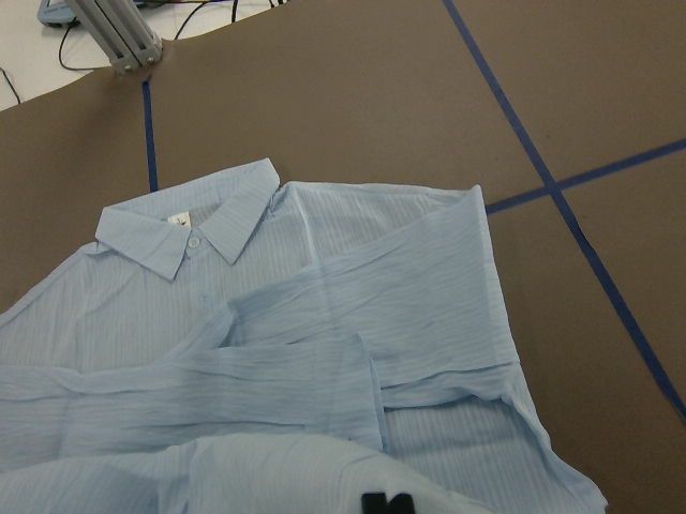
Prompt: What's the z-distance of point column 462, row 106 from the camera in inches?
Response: Roughly 21.0 inches.

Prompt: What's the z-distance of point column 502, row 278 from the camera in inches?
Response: Roughly 17.3 inches.

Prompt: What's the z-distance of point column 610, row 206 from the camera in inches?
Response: Roughly 17.6 inches.

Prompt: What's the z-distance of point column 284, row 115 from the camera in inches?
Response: Roughly 22.9 inches.

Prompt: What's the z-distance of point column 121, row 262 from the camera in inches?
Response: Roughly 20.7 inches.

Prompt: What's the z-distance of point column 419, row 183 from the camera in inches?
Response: Roughly 19.7 inches.

